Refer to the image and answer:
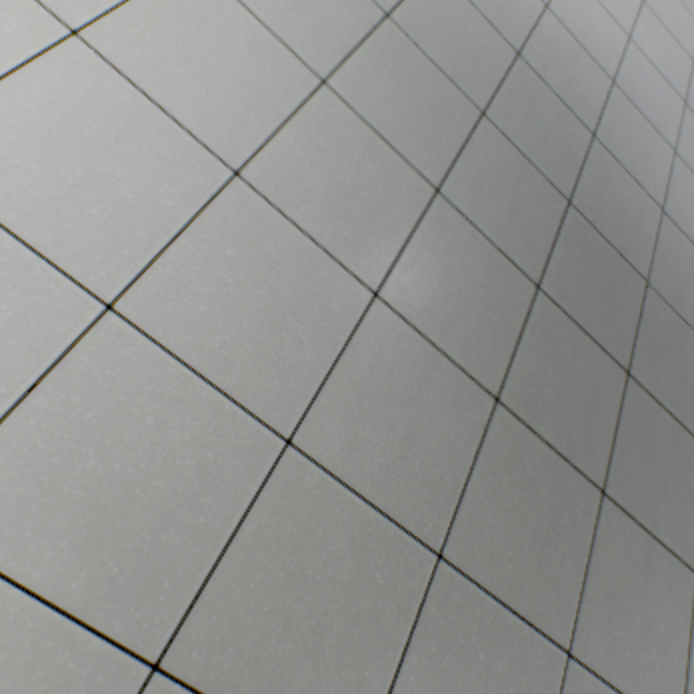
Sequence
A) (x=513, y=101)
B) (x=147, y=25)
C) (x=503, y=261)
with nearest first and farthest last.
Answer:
(x=147, y=25) → (x=503, y=261) → (x=513, y=101)

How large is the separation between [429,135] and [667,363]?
1.32m

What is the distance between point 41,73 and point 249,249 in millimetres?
615

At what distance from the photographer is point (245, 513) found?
4.77ft

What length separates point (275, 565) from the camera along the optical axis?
146cm

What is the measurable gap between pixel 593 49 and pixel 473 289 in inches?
70.7

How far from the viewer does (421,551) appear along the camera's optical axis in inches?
65.1

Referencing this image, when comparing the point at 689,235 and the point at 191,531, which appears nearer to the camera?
the point at 191,531

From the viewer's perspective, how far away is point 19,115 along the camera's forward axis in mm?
1434

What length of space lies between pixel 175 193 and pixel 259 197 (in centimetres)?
22

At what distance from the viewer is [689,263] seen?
281 centimetres

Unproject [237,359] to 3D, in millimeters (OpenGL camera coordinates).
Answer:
(-251, -19, -1541)

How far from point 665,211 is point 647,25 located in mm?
1370

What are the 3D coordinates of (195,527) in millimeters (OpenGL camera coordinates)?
(-304, -360, -1395)

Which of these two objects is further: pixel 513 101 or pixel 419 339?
pixel 513 101

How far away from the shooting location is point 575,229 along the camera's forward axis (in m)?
2.42

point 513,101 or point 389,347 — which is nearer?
point 389,347

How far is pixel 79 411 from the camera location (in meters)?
1.34

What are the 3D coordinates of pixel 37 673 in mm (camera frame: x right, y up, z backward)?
(-517, -543, -1202)

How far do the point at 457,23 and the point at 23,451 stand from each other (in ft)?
7.01

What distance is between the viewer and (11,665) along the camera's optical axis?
3.89ft

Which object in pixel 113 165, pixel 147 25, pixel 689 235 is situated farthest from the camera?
pixel 689 235

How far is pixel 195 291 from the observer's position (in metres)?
1.53
